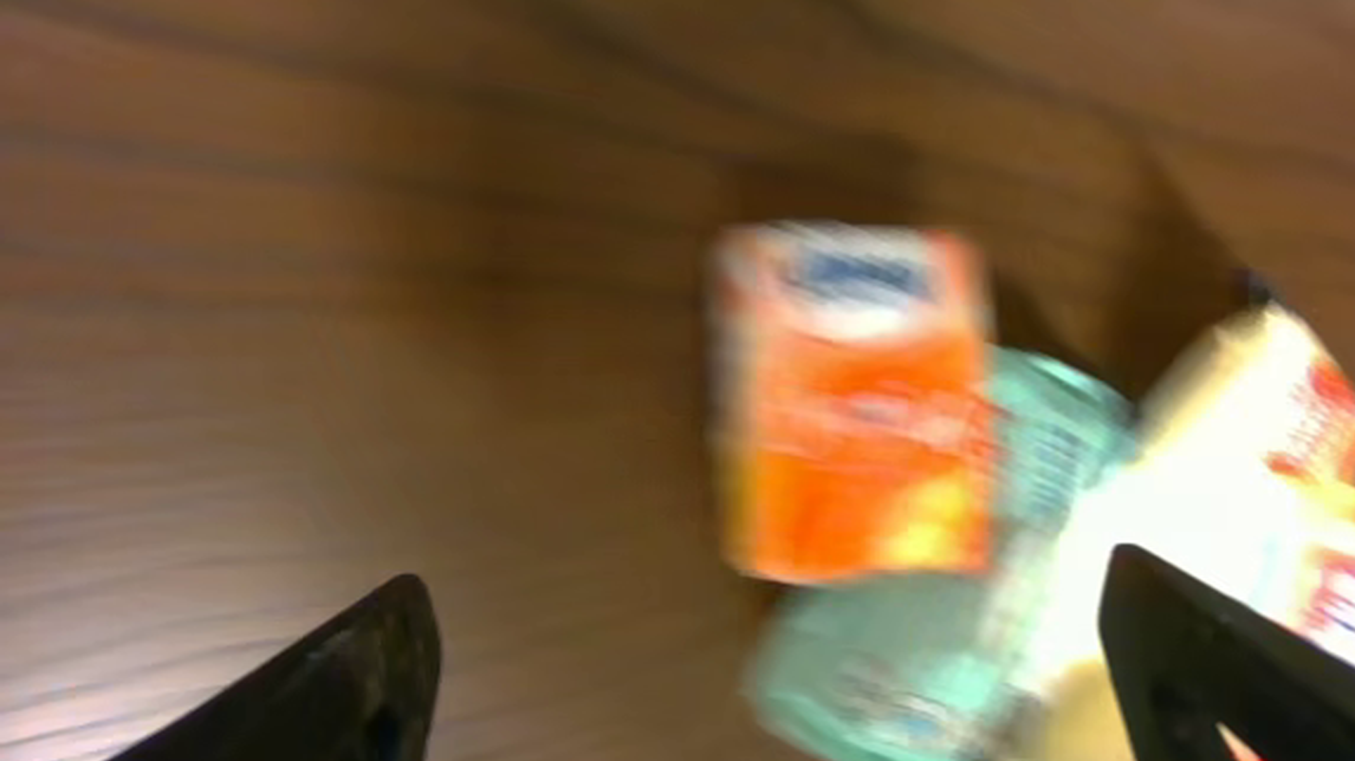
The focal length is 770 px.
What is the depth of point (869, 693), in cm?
18.9
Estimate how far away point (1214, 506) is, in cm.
20.2
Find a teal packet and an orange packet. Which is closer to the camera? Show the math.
Teal packet: at (890, 655), depth ≈ 19.3 cm
Orange packet: at (854, 424), depth ≈ 16.9 cm
Compare the depths: 16.9 < 19.3
Closer: orange packet
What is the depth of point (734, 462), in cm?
18.3
